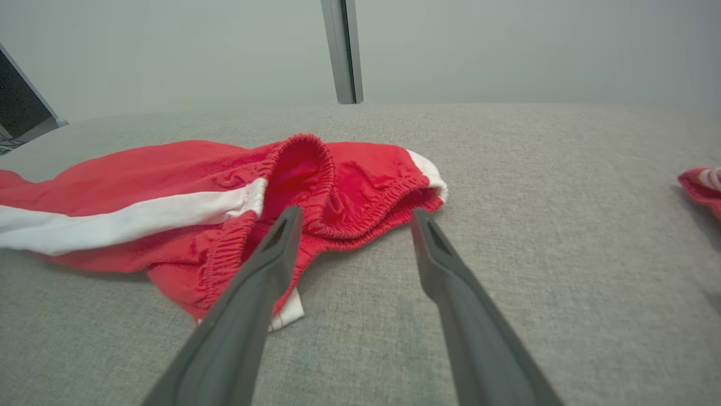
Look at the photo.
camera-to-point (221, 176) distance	6.9 in.
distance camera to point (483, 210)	7.2 in.
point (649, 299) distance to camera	5.1 in.
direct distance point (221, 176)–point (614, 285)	9.1 in.
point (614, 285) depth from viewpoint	5.4 in.
